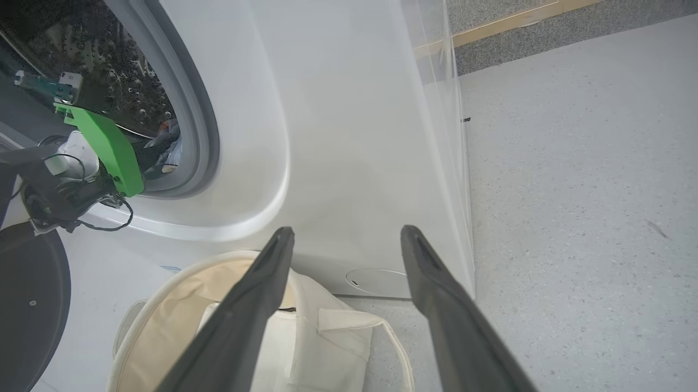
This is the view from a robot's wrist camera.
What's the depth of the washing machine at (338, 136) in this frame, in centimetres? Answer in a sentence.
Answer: I'd estimate 17.2 centimetres.
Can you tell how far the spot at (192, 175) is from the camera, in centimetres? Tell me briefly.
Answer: Close to 28.2 centimetres.
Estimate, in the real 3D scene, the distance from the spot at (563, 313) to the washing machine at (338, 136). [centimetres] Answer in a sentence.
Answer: It's about 38.6 centimetres.
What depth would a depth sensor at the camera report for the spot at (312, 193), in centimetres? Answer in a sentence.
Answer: The camera is 22.7 centimetres from the spot at (312, 193).
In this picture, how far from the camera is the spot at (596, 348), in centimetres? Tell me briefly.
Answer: About 30.4 centimetres from the camera.
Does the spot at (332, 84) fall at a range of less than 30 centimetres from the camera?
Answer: Yep
